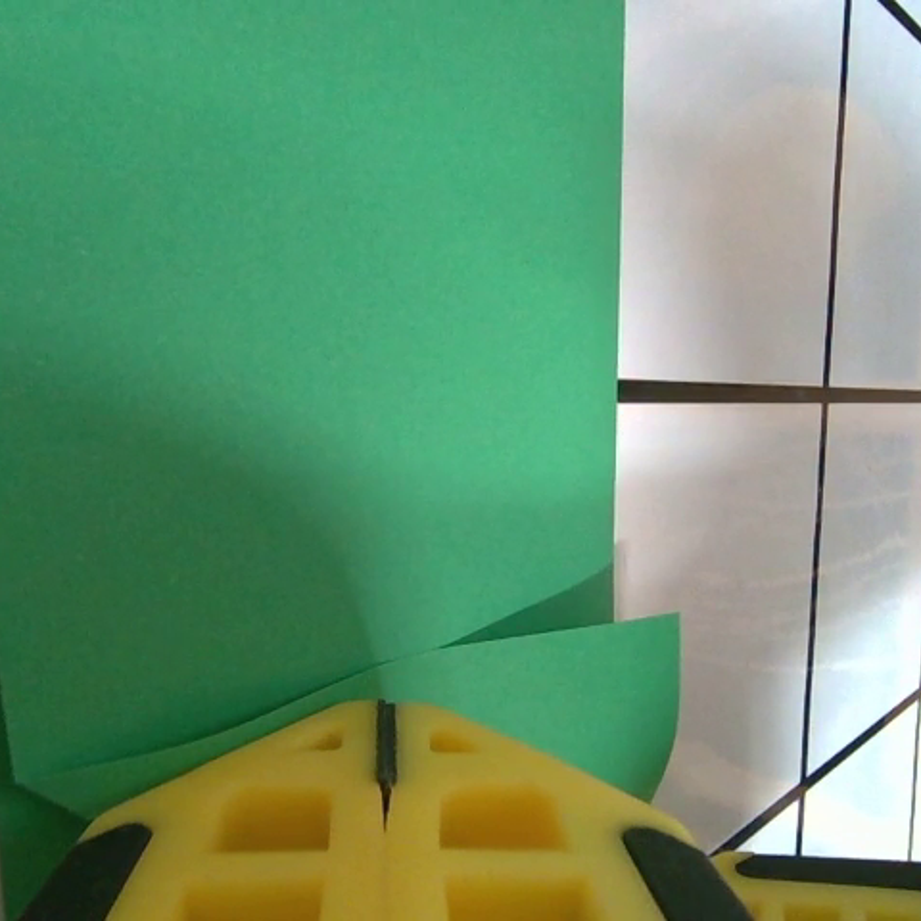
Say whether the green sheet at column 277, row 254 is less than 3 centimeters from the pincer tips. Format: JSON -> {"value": false}
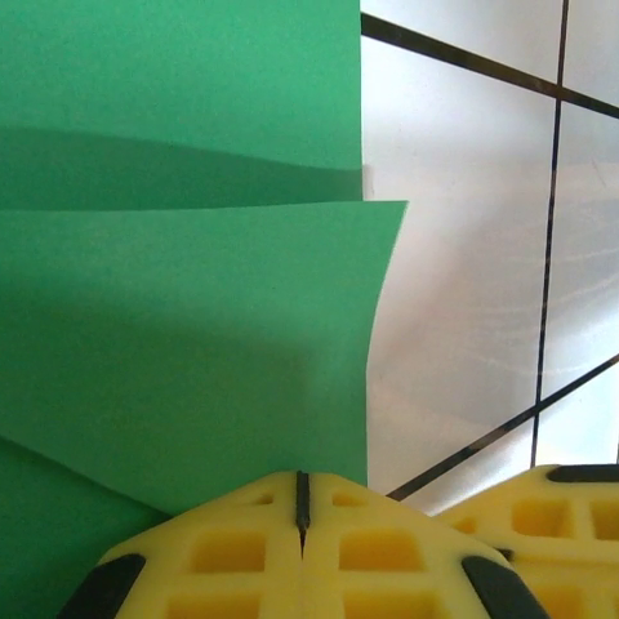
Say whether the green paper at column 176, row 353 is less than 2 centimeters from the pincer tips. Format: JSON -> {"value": false}
